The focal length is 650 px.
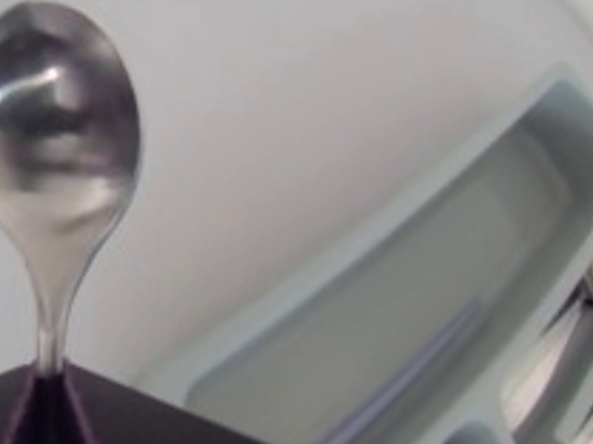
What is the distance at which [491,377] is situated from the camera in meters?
0.270

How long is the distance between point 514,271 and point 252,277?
175 millimetres

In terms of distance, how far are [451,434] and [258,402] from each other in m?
0.083

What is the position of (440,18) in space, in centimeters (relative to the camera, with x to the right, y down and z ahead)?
(11.6, -14.7, 46.6)

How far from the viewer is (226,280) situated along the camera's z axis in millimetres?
282

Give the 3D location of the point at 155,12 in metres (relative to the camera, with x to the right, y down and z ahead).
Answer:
(-0.072, -0.114, 0.335)

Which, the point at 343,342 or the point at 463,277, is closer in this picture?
the point at 343,342

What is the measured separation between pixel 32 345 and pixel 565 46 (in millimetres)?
527

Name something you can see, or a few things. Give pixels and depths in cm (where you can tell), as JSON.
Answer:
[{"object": "tray", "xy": [457, 325], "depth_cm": 33.5}, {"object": "steel spoon", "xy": [47, 129]}]

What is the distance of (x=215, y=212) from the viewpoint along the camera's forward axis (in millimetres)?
294

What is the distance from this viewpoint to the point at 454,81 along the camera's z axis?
0.434 metres

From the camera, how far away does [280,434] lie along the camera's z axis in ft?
0.857

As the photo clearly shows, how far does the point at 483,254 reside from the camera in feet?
1.207

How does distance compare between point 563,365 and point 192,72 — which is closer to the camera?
point 192,72

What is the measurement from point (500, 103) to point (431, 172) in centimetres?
18.3

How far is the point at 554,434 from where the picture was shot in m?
0.308

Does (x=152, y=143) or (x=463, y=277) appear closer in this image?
(x=152, y=143)

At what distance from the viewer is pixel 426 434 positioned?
247 mm
